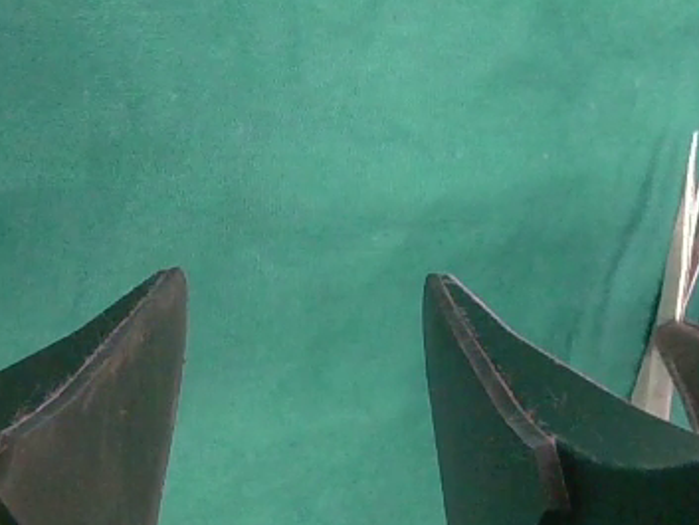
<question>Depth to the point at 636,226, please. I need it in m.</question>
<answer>0.344 metres.</answer>
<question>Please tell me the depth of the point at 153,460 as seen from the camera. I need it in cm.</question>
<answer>12.5 centimetres.</answer>
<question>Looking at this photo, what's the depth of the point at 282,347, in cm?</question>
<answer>25.7 centimetres.</answer>
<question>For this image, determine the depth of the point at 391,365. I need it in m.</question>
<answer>0.289 metres.</answer>
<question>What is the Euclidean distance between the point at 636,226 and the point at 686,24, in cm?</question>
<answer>8.8 centimetres.</answer>
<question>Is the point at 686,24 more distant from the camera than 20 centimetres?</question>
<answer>Yes.</answer>
